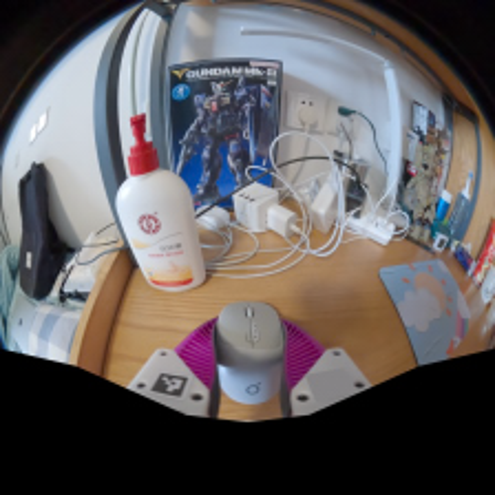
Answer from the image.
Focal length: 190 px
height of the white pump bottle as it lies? 17.6 cm
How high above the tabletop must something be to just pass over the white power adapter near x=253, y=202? 6.2 cm
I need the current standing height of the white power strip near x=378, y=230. 4.2 cm
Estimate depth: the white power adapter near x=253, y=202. 29.8 cm
